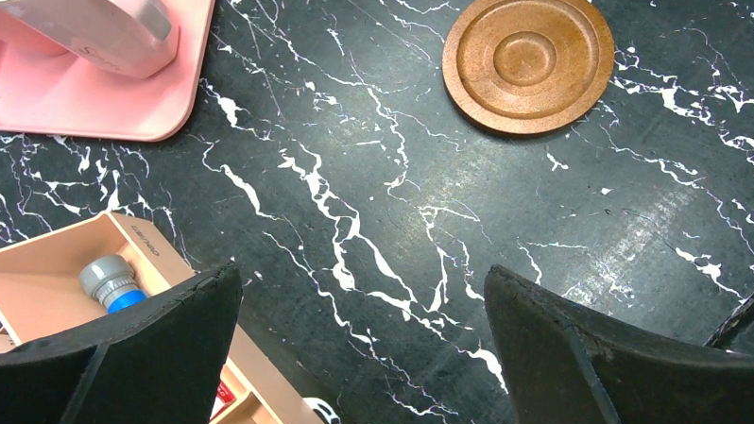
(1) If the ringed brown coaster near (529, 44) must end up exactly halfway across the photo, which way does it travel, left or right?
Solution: left
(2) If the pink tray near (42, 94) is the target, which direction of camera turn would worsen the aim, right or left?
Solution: right
